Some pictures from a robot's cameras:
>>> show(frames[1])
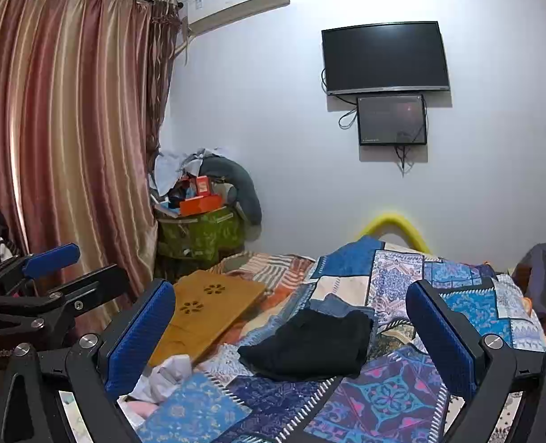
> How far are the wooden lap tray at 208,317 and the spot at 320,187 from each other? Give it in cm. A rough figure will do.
approximately 115 cm
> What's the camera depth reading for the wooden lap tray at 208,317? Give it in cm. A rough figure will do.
approximately 79 cm
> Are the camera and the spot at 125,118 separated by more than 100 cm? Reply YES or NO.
YES
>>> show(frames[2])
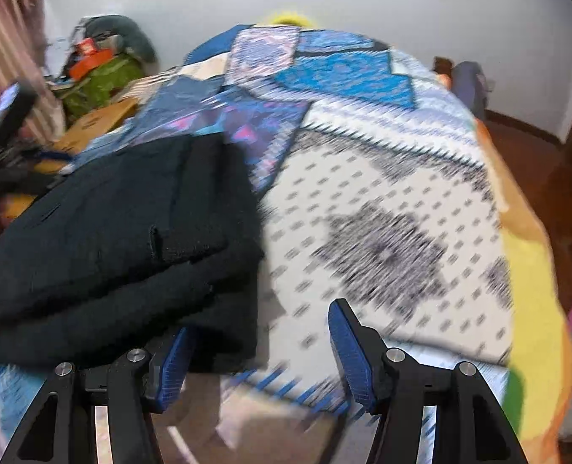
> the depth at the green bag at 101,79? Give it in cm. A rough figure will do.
approximately 101 cm
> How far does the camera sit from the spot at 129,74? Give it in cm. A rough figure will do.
approximately 120 cm
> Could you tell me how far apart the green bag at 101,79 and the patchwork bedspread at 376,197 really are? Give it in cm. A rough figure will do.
approximately 160 cm
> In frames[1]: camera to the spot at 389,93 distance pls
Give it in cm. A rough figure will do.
approximately 131 cm
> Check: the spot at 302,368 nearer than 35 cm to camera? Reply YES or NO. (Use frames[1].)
NO
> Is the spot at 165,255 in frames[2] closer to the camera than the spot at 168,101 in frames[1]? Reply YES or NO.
YES
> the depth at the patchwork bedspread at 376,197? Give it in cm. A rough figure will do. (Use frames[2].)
approximately 22 cm
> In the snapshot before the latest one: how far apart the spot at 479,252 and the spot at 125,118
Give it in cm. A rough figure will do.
approximately 243 cm
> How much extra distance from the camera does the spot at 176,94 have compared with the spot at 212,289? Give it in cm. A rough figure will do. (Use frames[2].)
approximately 36 cm
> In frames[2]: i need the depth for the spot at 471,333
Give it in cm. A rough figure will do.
approximately 14 cm
